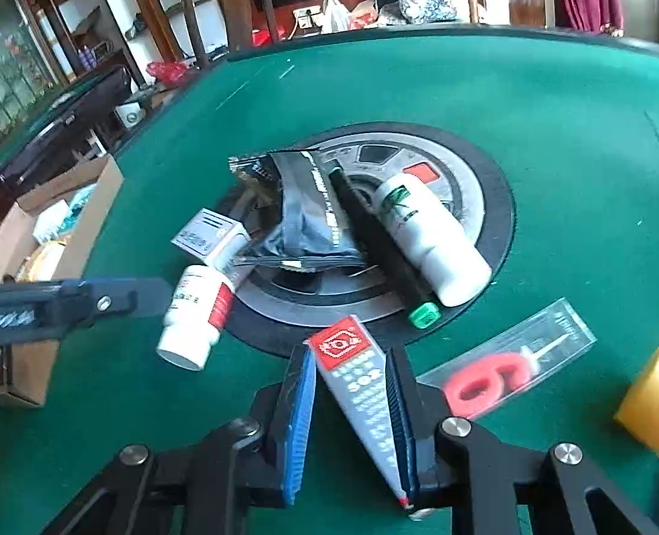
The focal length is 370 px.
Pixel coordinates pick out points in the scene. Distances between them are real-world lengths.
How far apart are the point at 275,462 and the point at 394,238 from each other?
154 millimetres

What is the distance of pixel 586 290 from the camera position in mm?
172

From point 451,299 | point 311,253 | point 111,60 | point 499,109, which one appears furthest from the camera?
point 111,60

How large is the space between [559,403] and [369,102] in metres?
0.336

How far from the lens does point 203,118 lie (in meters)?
0.471

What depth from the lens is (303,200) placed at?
0.725 ft

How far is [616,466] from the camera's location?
11.1 cm

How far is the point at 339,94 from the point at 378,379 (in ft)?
1.158

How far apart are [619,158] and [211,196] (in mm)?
359

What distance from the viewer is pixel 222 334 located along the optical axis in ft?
0.739

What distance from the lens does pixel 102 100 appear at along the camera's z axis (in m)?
1.476

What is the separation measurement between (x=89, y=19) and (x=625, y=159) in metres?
3.871

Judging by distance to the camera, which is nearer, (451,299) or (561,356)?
(561,356)

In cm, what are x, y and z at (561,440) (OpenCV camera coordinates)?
(10.2, 7.9, 13.0)

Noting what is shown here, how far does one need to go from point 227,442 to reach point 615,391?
6.70 inches

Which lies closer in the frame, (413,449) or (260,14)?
(413,449)

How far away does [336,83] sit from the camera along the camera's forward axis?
16.78 inches

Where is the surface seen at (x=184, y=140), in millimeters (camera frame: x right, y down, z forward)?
(-190, -164, 441)

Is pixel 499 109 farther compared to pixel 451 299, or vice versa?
pixel 499 109

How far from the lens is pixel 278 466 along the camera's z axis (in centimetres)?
7.2

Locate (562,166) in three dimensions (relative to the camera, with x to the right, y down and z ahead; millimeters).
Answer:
(175, -76, 235)

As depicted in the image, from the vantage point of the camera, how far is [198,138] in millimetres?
432

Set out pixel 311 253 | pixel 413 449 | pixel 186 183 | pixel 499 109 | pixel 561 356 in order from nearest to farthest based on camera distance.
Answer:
pixel 413 449, pixel 561 356, pixel 311 253, pixel 499 109, pixel 186 183
